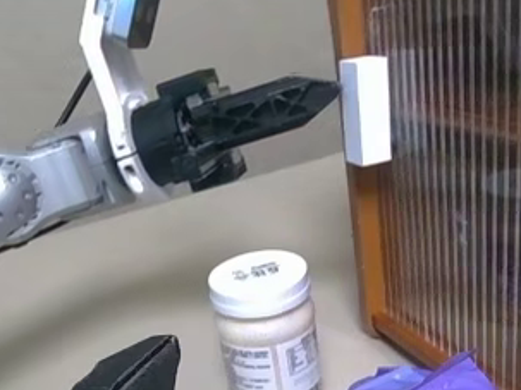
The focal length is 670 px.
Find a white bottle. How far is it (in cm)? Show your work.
Location: (260, 292)
Edge pixels: (222, 348), (316, 335)
Span in pixels = √((316 − 222)² + (348 − 335)²) = 95 px
Physical span ≈ 5.2 cm
Distance from the camera = focal length × physical span / span in pixels = 670 × 5.2 / 95 = 36.7 cm
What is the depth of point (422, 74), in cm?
32.4
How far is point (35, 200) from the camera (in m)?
0.380
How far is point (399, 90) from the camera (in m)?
0.350
